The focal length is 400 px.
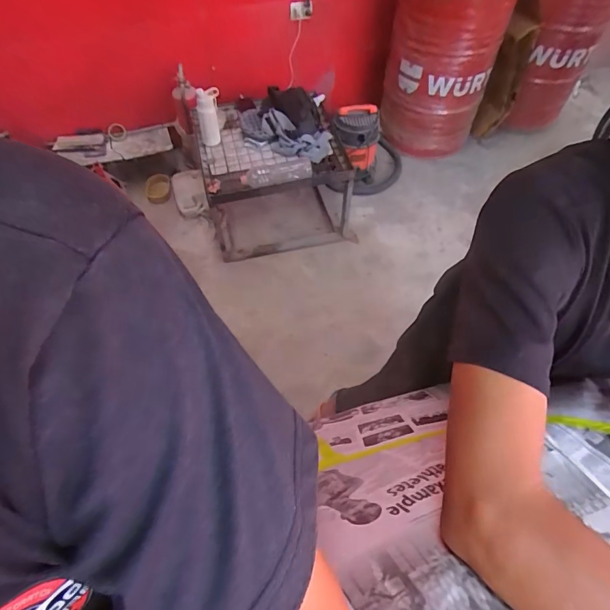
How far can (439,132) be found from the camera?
2243 millimetres

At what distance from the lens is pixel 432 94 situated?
2.046 m

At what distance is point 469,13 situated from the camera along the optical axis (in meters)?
1.767

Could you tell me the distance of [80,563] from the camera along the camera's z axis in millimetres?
151

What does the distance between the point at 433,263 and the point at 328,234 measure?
21.31 inches

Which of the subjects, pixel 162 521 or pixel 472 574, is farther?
pixel 472 574

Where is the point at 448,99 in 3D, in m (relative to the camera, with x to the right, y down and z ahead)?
(0.742, -1.059, 2.077)

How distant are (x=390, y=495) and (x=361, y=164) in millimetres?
1951

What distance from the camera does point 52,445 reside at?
0.122 metres

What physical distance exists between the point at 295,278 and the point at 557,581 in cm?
175.5

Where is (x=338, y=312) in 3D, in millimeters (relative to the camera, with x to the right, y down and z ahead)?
(148, 34, 1760)

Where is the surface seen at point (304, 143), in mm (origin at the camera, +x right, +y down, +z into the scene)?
(-1, -666, 1660)

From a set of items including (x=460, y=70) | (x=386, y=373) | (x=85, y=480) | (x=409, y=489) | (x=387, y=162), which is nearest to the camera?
(x=85, y=480)

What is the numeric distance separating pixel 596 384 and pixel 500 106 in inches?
91.97

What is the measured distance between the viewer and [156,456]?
138 millimetres

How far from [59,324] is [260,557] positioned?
0.122m

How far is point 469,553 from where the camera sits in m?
0.289

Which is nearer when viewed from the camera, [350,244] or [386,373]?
[386,373]

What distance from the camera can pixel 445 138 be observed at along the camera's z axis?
2269mm

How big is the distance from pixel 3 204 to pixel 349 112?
6.551 ft

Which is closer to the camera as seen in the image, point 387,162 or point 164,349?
point 164,349

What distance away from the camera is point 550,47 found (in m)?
2.123

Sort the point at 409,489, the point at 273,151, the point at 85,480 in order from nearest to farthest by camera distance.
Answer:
the point at 85,480 → the point at 409,489 → the point at 273,151
